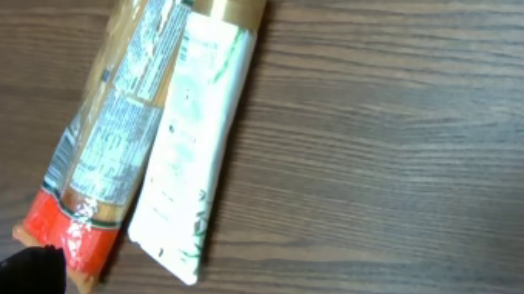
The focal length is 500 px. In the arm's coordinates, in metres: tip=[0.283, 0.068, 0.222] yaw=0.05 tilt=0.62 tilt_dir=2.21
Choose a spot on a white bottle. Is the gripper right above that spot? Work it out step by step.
White bottle: pixel (168, 227)
Where the gripper would land: (439, 175)
Gap right in the picture ≈ -0.188 m
Gap up in the picture ≈ -0.043 m
Picture right, in the arm's axes = (cos(yaw), sin(yaw)) = (cos(0.05), sin(0.05)) = (0.999, 0.050)
Picture up, in the arm's axes = (-sin(yaw), cos(yaw)) = (-0.050, 0.999)
Move = gap right × picture right + gap up × picture up = -0.188 × (0.999, 0.050) + (-0.043) × (-0.050, 0.999) = (-0.186, -0.052) m
Goal = tip + move = (0.283, 0.068) + (-0.186, -0.052) = (0.097, 0.016) m
Length of the move = √((-0.186)² + (-0.052)²) = 0.193 m
Lined up (within 0.02 m)? 0.193 ≥ 0.02, so no
